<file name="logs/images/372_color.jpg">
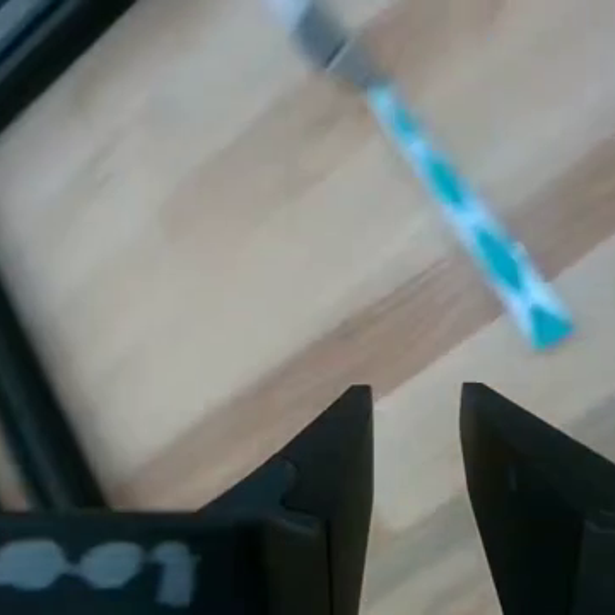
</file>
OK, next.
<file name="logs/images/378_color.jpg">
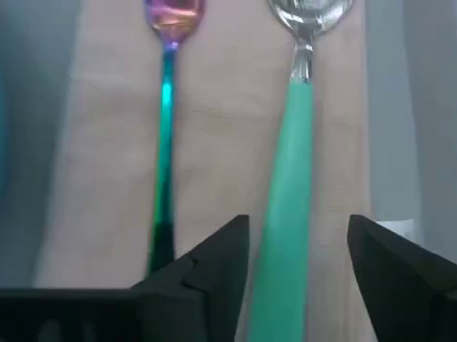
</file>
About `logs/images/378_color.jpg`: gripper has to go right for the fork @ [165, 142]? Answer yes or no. no
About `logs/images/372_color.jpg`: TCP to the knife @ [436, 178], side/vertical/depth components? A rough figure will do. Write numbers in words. right one inch, up one inch and forward five inches
